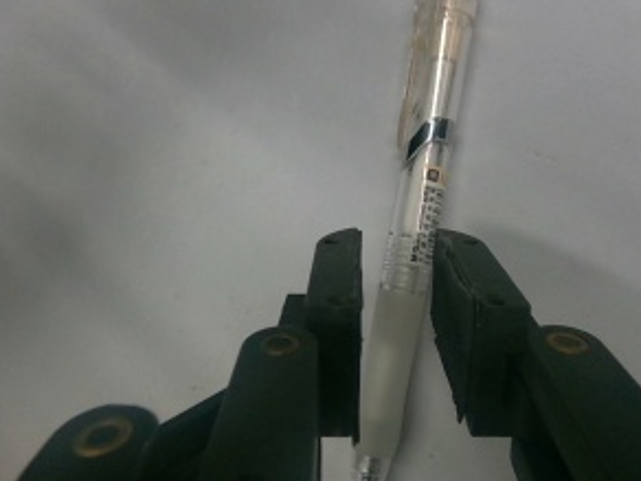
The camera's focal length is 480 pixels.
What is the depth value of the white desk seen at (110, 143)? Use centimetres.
~17.3 cm
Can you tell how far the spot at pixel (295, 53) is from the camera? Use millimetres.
~145 mm
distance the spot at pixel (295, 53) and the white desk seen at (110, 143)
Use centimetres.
~7.5 cm
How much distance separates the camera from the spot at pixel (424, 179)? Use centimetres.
~11.6 cm
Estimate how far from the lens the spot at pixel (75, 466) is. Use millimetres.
~51 mm
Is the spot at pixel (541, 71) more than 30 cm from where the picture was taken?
No
